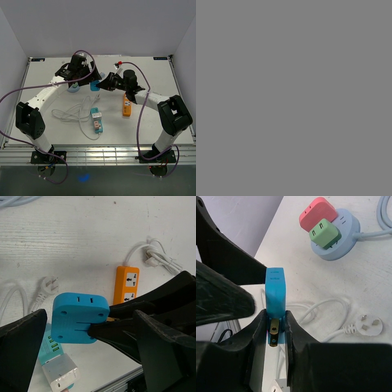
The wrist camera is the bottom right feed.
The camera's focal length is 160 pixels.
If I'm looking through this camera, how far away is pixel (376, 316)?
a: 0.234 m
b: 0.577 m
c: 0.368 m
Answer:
a
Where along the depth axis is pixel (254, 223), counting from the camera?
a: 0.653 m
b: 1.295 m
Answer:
a
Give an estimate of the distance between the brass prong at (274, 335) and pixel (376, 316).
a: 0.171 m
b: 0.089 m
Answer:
a
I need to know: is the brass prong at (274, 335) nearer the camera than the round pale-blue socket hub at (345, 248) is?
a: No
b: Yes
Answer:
b
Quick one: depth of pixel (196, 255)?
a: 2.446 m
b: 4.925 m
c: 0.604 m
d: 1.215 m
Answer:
c
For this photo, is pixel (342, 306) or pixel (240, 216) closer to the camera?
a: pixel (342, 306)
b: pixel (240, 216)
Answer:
a
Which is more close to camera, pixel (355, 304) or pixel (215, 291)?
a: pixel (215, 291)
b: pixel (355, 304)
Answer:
a
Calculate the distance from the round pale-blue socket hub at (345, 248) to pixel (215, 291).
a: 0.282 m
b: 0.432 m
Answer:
a
